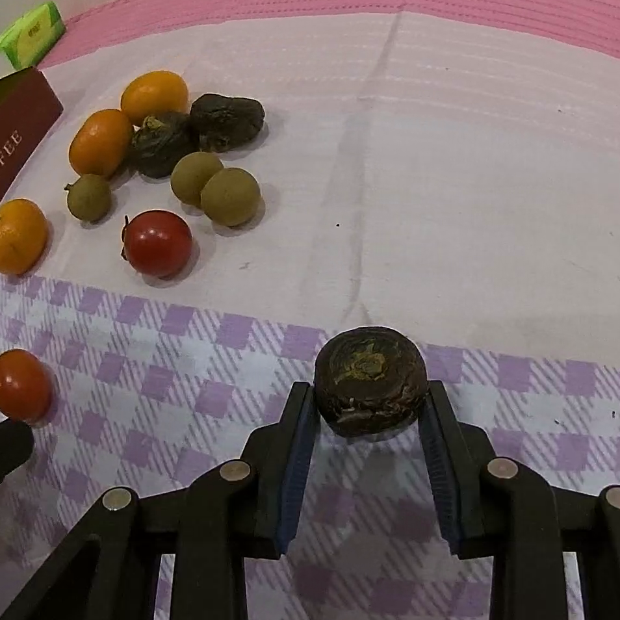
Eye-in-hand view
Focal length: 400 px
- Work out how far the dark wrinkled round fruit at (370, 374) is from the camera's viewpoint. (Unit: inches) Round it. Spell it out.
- four inches
